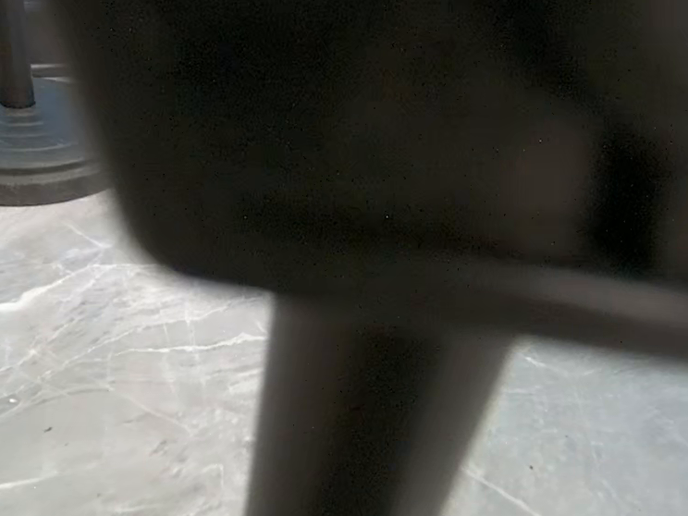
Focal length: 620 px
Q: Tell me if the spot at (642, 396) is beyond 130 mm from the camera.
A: Yep
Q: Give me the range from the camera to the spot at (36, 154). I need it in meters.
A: That's 0.27 m.
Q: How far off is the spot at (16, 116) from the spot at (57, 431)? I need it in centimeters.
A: 18 cm
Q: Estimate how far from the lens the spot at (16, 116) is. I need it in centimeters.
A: Looks like 29 cm.
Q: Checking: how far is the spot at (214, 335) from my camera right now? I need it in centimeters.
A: It's 22 cm away.
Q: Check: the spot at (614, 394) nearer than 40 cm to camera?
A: Yep
